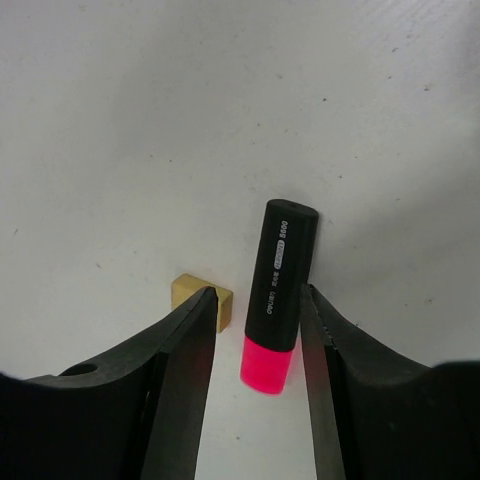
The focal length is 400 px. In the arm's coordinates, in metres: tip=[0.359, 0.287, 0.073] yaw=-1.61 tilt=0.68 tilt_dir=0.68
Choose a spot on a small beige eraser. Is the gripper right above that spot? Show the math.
Small beige eraser: at (186, 285)
Going straight down, the gripper lands at: (293, 262)
Offset right in the image ≈ -0.066 m
Offset up in the image ≈ -0.029 m
Image right, in the arm's axes = (cos(yaw), sin(yaw)) = (cos(-1.61), sin(-1.61)) = (-0.039, -0.999)
Image up, in the arm's axes = (-sin(yaw), cos(yaw)) = (0.999, -0.039)
Move = offset right × image right + offset up × image up = -0.066 × (-0.039, -0.999) + (-0.029) × (0.999, -0.039) = (-0.026, 0.067) m
New position = tip + move = (0.359, 0.287) + (-0.026, 0.067) = (0.333, 0.354) m
Length of the move = √((-0.026)² + 0.067²) = 0.072 m
Lined up (within 0.02 m)? 0.072 ≥ 0.02, so no
